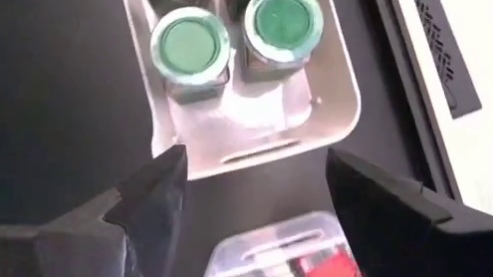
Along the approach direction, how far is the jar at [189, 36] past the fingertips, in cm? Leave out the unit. 9
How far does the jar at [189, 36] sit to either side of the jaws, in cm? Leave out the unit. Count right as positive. -3
